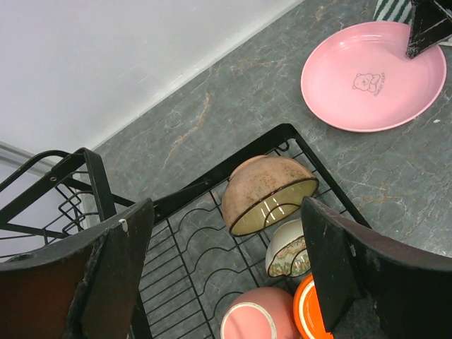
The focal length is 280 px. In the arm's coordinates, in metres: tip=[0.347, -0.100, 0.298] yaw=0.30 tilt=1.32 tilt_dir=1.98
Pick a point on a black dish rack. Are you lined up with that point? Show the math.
Black dish rack: at (198, 268)
Where the gripper would land if lowered vertically: (296, 252)
Offset right in the image ≈ -0.161 m
Offset up in the image ≈ -0.008 m
Image right, in the arm's axes = (cos(yaw), sin(yaw)) = (cos(0.30), sin(0.30)) = (0.955, 0.296)
Image up, in the arm's axes = (-sin(yaw), cos(yaw)) = (-0.296, 0.955)
Move = offset right * image right + offset up * image up = -0.161 * (0.955, 0.296) + (-0.008) * (-0.296, 0.955) = (-0.151, -0.055) m
Target = tip + move = (0.347, -0.100) + (-0.151, -0.055) = (0.196, -0.155) m
Distance to move = sqrt((-0.151)^2 + (-0.055)^2) = 0.161 m
Lined up (within 0.02 m)? 0.161 >= 0.02, so no
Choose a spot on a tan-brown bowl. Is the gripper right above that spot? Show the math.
Tan-brown bowl: at (267, 188)
Where the gripper would land if lowered vertically: (296, 252)
Offset right in the image ≈ -0.014 m
Offset up in the image ≈ 0.059 m
Image right, in the arm's axes = (cos(yaw), sin(yaw)) = (cos(0.30), sin(0.30)) = (0.955, 0.296)
Image up, in the arm's axes = (-sin(yaw), cos(yaw)) = (-0.296, 0.955)
Move = offset right * image right + offset up * image up = -0.014 * (0.955, 0.296) + 0.059 * (-0.296, 0.955) = (-0.031, 0.052) m
Target = tip + move = (0.347, -0.100) + (-0.031, 0.052) = (0.316, -0.048) m
Distance to move = sqrt((-0.031)^2 + 0.052^2) = 0.061 m
Lined up (within 0.02 m)? 0.061 >= 0.02, so no
